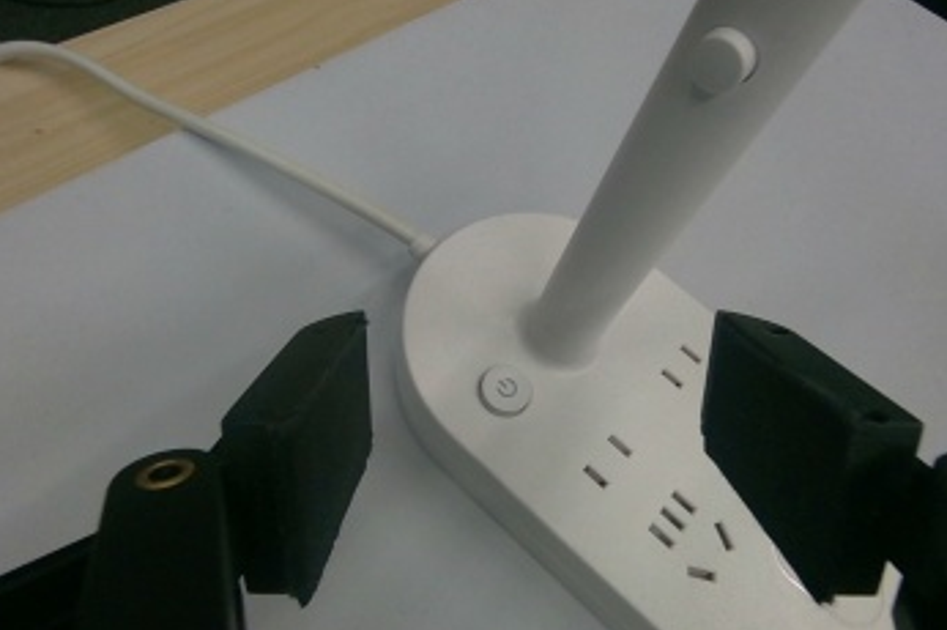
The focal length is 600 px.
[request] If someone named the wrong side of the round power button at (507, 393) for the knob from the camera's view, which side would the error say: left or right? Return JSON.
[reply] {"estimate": "left"}
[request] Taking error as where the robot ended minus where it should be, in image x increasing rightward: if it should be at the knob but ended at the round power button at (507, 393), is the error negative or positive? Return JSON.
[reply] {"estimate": "negative"}
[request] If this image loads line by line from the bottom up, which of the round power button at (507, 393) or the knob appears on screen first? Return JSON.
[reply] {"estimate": "the round power button"}
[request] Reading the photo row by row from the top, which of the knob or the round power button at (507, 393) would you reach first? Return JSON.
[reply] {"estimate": "the knob"}
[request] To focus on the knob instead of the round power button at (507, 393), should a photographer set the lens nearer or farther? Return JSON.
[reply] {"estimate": "nearer"}
